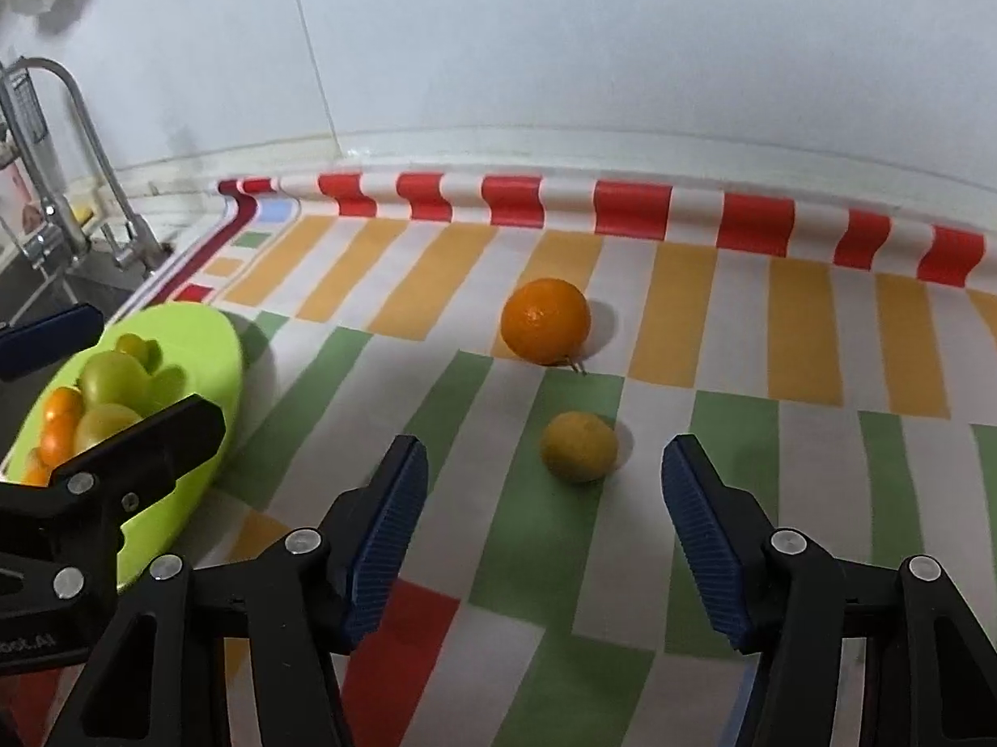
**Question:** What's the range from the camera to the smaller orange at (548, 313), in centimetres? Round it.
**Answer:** 21 cm.

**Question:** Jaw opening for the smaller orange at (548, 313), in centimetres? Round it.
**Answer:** 4 cm.

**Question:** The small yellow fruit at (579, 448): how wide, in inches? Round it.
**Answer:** 1 in.

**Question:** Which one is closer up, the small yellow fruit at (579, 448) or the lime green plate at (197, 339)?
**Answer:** The small yellow fruit.

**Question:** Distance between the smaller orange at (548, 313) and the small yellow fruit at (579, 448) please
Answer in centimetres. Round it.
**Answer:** 6 cm.

